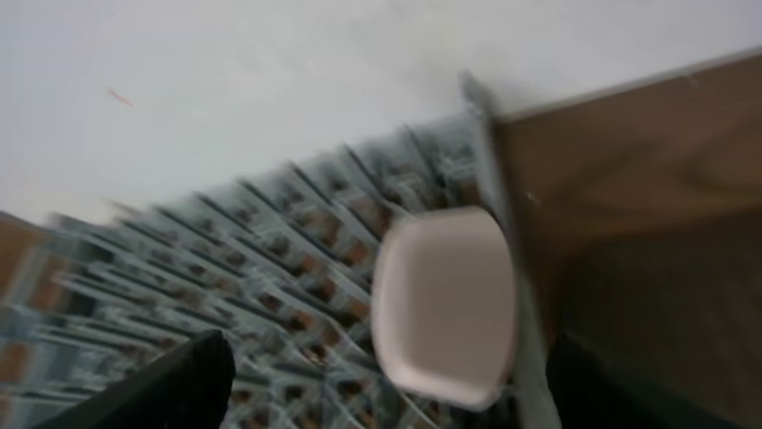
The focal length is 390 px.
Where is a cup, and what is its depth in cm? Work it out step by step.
Pixel: (447, 304)
Edges: (444, 210), (444, 400)
Size in the image = 400 - 210 = 190 px
True size: about 10.3 cm
Distance from the camera = focal length * true size / size in the image = 390 * 10.3 / 190 = 21.1 cm
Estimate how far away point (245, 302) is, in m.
0.365
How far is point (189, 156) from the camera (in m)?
0.435
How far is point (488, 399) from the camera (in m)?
0.187
